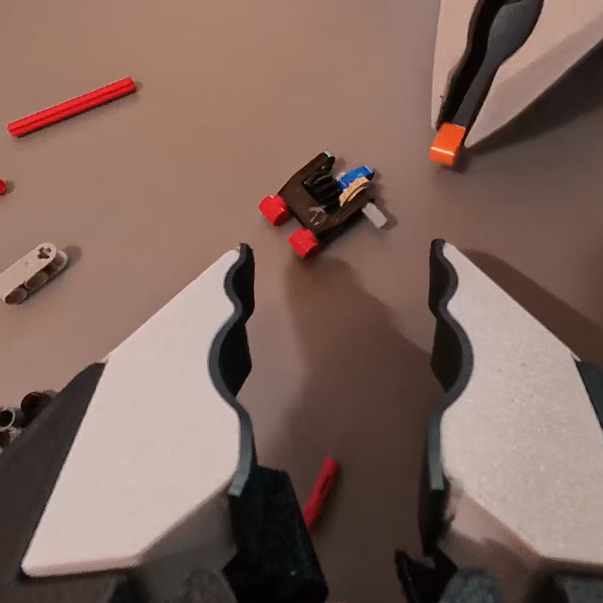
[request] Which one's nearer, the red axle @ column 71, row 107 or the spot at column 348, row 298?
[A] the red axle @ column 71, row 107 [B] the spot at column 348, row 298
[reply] B
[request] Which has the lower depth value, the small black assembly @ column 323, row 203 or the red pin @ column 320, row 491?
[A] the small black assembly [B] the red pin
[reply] B
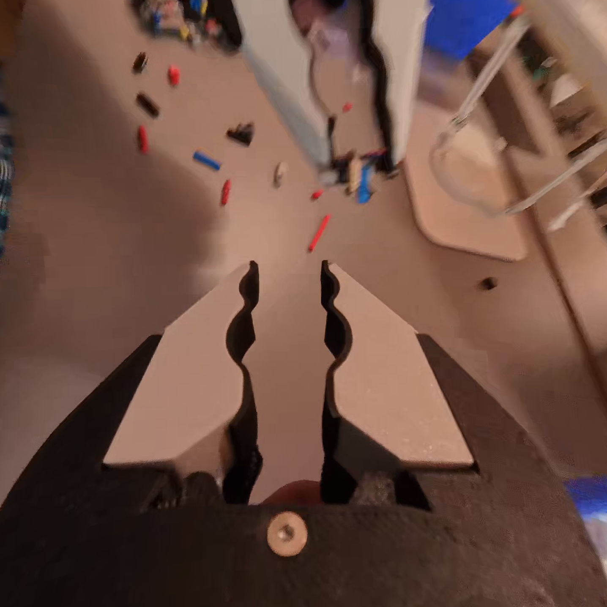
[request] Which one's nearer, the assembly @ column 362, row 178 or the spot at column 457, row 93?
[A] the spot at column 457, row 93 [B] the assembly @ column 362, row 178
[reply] B
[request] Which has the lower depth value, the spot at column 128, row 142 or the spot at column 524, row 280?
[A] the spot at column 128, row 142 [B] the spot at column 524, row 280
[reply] A
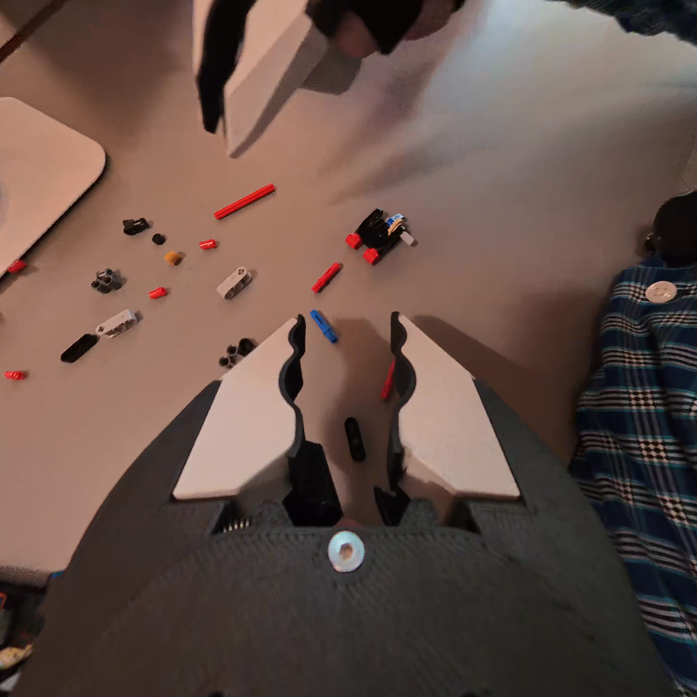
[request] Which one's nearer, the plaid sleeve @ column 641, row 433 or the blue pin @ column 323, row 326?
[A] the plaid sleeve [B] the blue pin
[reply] A
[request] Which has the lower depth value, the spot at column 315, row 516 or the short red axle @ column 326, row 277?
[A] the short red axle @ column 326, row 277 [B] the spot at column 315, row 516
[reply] B
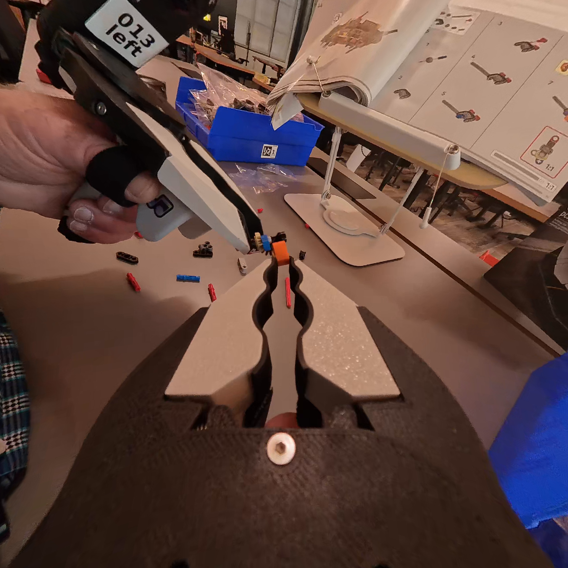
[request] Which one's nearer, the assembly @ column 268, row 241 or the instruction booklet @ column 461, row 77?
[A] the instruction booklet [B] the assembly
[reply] B
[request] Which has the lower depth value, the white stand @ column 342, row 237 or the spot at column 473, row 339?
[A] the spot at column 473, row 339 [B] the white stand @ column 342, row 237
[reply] A
